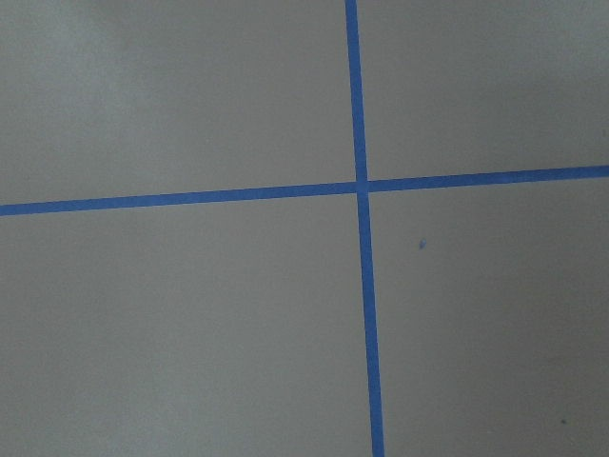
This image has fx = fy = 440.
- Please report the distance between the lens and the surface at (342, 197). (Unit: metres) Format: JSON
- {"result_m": 0.389}
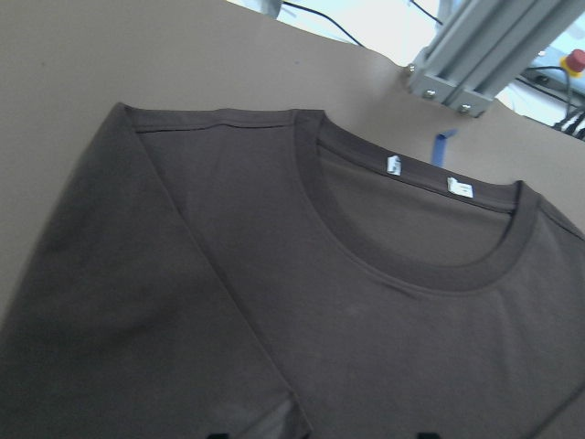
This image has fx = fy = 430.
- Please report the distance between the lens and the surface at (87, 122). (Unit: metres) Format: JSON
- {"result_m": 0.260}
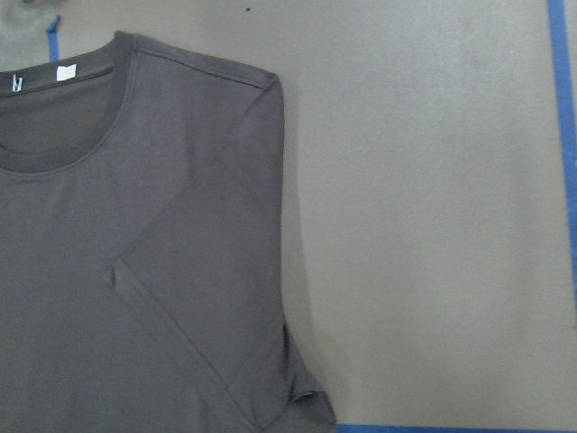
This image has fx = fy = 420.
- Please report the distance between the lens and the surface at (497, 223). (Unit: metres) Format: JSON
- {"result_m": 0.279}
